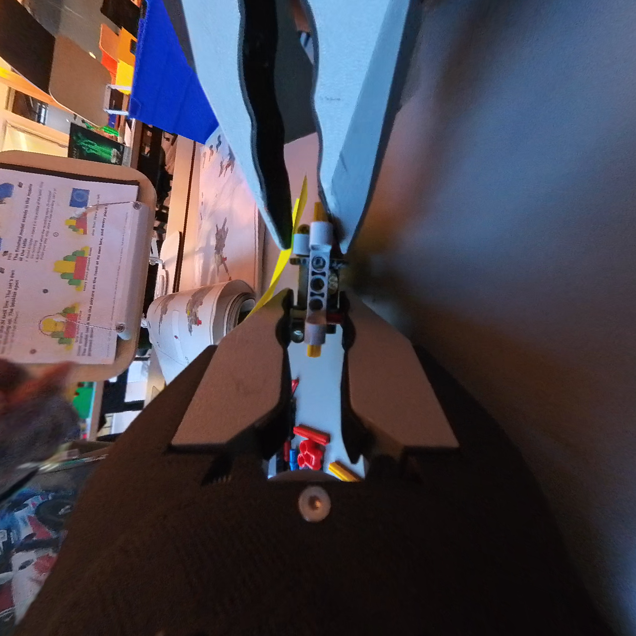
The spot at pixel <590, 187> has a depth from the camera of 8 cm.
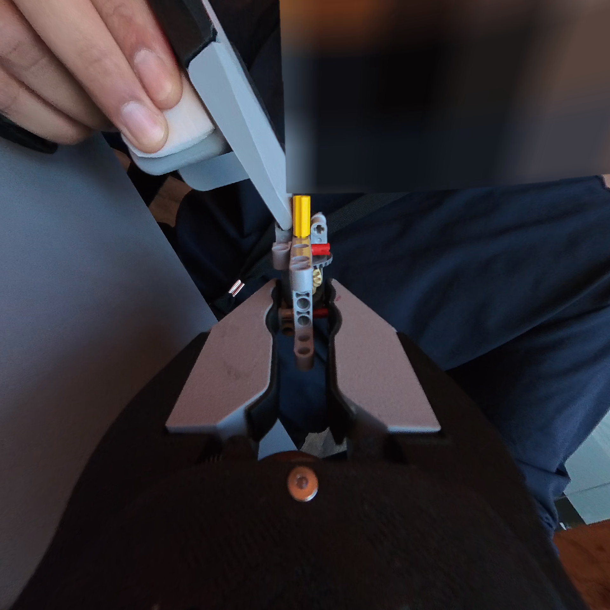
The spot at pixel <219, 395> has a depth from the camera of 7 cm.
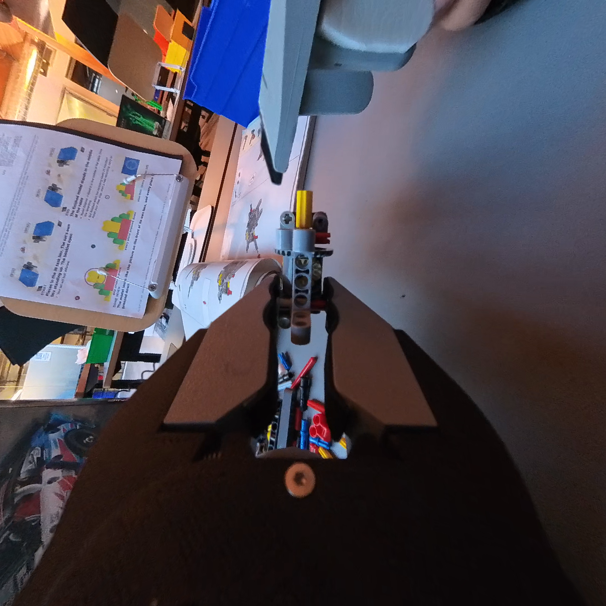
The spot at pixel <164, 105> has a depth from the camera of 179 cm.
